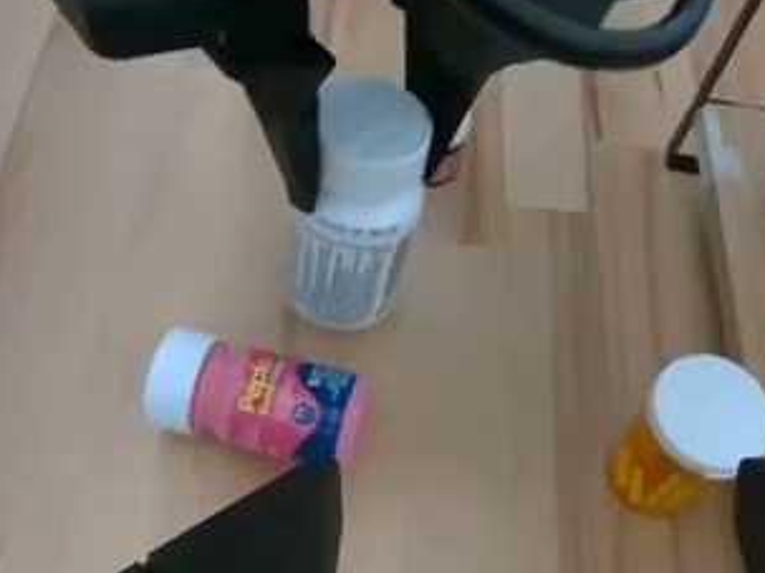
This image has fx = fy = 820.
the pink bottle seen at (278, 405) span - 8 cm
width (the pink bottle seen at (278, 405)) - 4 cm
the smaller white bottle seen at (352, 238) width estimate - 4 cm
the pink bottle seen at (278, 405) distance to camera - 29 cm
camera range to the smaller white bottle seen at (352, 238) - 30 cm
